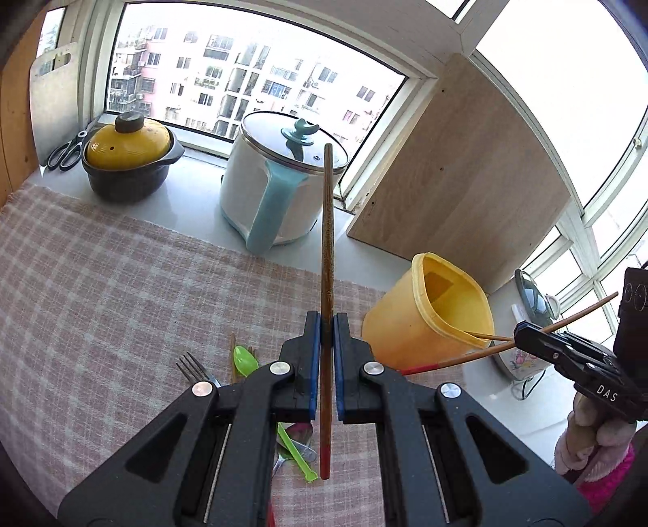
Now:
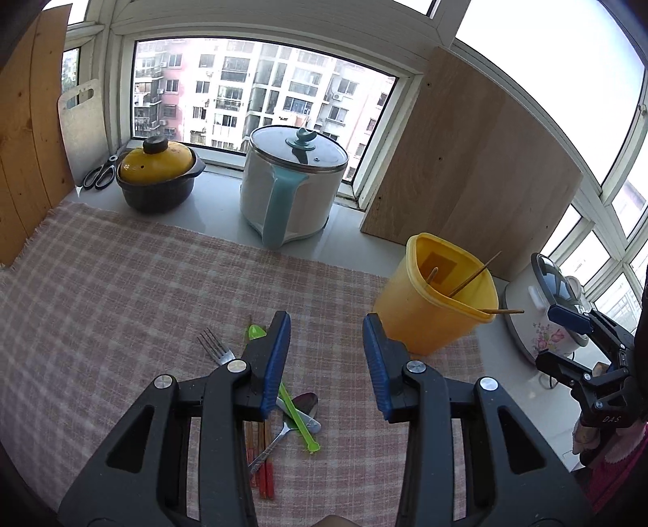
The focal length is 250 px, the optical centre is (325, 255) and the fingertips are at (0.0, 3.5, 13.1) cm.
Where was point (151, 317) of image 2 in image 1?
[119, 335]
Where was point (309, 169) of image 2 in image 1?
[308, 169]
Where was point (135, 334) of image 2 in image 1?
[102, 356]
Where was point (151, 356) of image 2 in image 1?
[124, 384]
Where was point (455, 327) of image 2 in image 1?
[451, 353]
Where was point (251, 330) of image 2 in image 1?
[236, 352]
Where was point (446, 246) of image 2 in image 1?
[446, 266]
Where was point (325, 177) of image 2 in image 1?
[323, 178]
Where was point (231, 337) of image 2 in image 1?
[213, 361]
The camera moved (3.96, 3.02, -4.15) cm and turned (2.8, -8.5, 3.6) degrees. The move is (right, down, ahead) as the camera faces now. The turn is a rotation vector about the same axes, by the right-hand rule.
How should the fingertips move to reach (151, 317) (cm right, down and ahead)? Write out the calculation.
In image 1: (119, 335)
Lens distortion: too large to triangulate
Depth by eye ≈ 26.0 cm
Right of the camera ≈ -22.6 cm
Down from the camera ≈ 8.0 cm
From the fingertips = (right, down, depth) - fingertips = (-22.6, 8.0, 26.0) - (0.0, 3.5, 13.1) = (-22.6, 4.5, 12.9) cm
Between the fingers? no
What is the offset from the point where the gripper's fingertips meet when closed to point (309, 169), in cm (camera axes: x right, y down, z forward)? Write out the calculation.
In image 1: (308, 169)
Lens distortion: small
With the camera's turn undone = (308, 169) rotated by (-2.8, 8.5, -3.6) degrees = (340, 183)
Shift in x = 340 - 309 = 31 px
Pixels from centre = 340 - 325 = 15 px
Depth = (focal length × move right - pixels from centre × move ahead) / shift = (250 × 3.96 - 15 × (-4.15)) / 31 = (990 - (-62.25)) / 31 = 1052.25 / 31 = 33.9 cm
Right of the camera ≈ -2.2 cm
Down from the camera ≈ -12.2 cm
From the fingertips = (right, down, depth) - fingertips = (-2.2, -12.2, 33.9) - (0.0, 3.5, 13.1) = (-2.2, -15.7, 20.8) cm
Between the fingers? no
